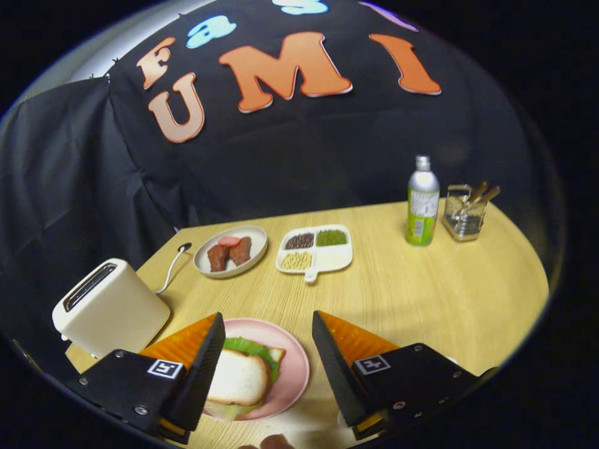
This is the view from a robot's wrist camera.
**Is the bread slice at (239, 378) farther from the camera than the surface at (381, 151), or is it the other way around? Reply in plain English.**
Looks like the surface at (381, 151).

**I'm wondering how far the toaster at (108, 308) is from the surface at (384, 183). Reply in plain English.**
I get 30.0 inches.

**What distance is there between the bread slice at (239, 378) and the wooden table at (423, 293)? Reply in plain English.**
About 11.9 inches.

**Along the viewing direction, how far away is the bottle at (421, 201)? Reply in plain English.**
It's 12.3 inches away.

